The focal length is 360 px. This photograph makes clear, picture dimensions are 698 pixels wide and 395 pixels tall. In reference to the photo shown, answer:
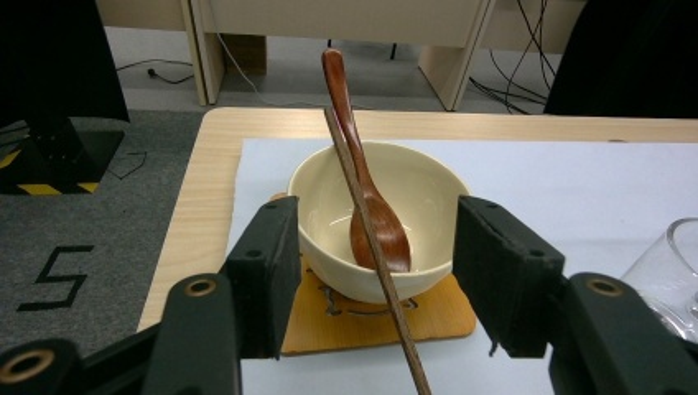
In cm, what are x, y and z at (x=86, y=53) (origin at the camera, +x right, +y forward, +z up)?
(-79.0, 106.8, 43.8)

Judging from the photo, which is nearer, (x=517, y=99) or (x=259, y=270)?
(x=259, y=270)

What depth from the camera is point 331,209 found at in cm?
27.3

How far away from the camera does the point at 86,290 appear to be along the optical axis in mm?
923

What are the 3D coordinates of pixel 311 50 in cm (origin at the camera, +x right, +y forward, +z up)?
(-22.8, 225.7, 94.1)

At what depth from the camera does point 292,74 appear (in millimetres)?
1987

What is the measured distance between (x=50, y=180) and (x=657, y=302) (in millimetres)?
1526

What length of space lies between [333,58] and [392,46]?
2361mm

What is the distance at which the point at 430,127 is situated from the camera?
1.523 ft

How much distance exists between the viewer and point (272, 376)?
208 millimetres

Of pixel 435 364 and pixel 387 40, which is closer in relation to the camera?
pixel 435 364

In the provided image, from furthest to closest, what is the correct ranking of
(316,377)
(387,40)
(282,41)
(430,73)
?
(282,41)
(430,73)
(387,40)
(316,377)

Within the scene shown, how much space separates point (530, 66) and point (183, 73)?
1.997m

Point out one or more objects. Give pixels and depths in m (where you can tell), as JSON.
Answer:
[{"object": "chopstick", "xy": [381, 267], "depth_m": 0.177}, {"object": "brown spoon", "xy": [374, 218]}]

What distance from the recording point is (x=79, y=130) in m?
1.398

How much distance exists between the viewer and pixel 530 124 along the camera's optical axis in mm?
499

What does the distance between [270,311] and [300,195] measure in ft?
0.561

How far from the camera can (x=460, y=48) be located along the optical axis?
1686 millimetres
